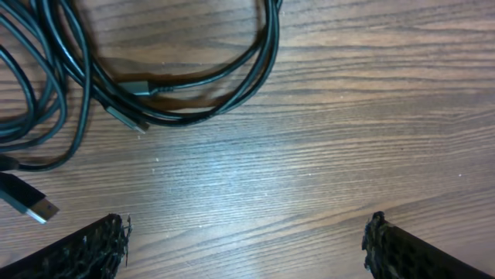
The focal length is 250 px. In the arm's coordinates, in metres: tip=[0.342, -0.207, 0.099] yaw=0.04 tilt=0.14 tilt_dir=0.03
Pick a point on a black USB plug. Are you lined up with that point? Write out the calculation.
Black USB plug: at (19, 194)
Going straight down, the gripper lands at: (227, 122)
Gap right in the image ≈ -0.133 m
Gap up in the image ≈ -0.028 m
Image right, in the arm's axes = (cos(yaw), sin(yaw)) = (cos(0.04), sin(0.04)) = (0.999, 0.040)
Image up, in the arm's axes = (-sin(yaw), cos(yaw)) = (-0.040, 0.999)
Move = gap right * image right + gap up * image up = -0.133 * (0.999, 0.040) + (-0.028) * (-0.040, 0.999) = (-0.132, -0.033) m
Goal = tip + move = (0.342, -0.207) + (-0.132, -0.033) = (0.210, -0.240) m
Distance to move = sqrt((-0.132)^2 + (-0.033)^2) = 0.136 m
Lined up (within 0.02 m)? 0.136 >= 0.02, so no
